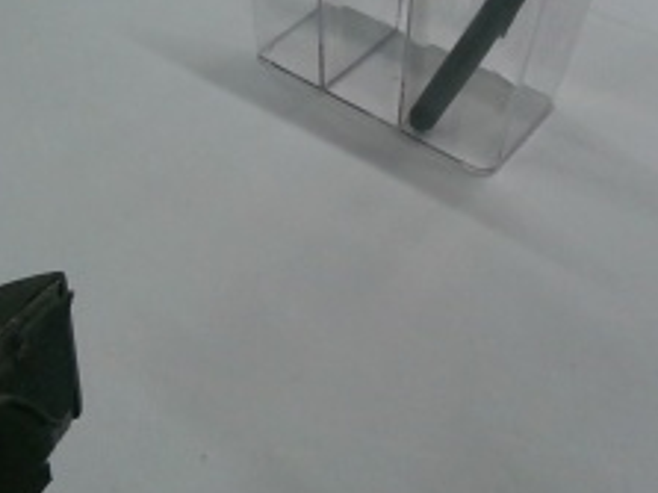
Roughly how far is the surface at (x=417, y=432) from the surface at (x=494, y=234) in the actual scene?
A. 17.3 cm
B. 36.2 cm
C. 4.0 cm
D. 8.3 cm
D. 8.3 cm
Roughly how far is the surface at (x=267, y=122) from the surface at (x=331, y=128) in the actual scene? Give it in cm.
2.8 cm
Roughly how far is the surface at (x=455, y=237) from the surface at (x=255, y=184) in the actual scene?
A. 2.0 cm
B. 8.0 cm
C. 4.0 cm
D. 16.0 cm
B. 8.0 cm
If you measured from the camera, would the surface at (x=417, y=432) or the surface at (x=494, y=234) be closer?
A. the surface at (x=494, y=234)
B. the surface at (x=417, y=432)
B. the surface at (x=417, y=432)
